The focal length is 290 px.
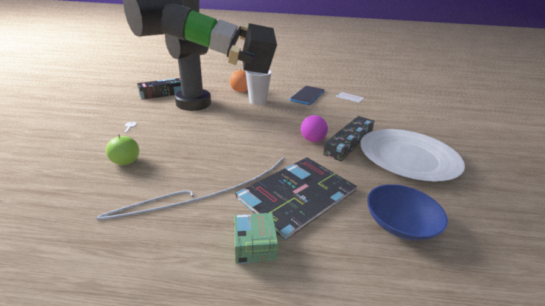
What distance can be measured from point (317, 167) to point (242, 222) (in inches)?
9.52

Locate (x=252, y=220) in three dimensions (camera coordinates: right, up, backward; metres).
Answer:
(-0.030, -0.103, -0.450)

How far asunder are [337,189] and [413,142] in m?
0.311

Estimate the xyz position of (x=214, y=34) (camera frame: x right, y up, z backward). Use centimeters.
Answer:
(-11.5, 23.4, -57.9)

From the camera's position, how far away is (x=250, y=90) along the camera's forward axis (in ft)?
2.971

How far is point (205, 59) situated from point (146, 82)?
479 mm

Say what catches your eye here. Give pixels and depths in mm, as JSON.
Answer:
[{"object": "box", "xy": [260, 48], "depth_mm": 581}, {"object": "ball", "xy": [314, 129], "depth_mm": 697}, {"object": "cup", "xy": [258, 87], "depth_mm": 887}, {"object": "bowl", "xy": [406, 212], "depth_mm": 529}]

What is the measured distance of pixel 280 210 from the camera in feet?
1.665

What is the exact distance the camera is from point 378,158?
0.668 meters

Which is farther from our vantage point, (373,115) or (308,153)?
(373,115)

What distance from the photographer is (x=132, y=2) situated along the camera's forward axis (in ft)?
1.797

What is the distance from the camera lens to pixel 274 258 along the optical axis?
430 millimetres

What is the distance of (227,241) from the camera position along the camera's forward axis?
46.0 cm

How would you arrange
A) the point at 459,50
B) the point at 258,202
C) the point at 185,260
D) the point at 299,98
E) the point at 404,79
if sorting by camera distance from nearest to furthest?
the point at 185,260 → the point at 258,202 → the point at 299,98 → the point at 404,79 → the point at 459,50

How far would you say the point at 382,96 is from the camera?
40.81 inches

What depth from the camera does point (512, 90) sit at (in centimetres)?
115.7

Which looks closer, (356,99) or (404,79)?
(356,99)

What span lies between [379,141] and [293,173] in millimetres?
275
